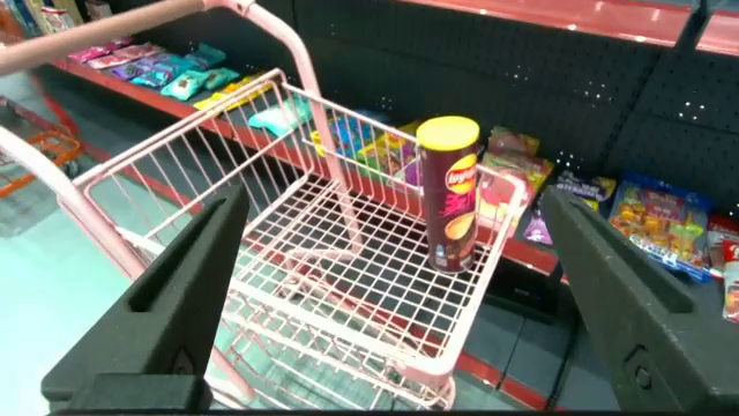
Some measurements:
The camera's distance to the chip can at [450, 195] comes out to 44.2 cm.
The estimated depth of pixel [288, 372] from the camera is 103.1 cm.
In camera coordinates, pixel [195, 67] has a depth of 123.3 cm.
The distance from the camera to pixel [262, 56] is 116.6 cm.
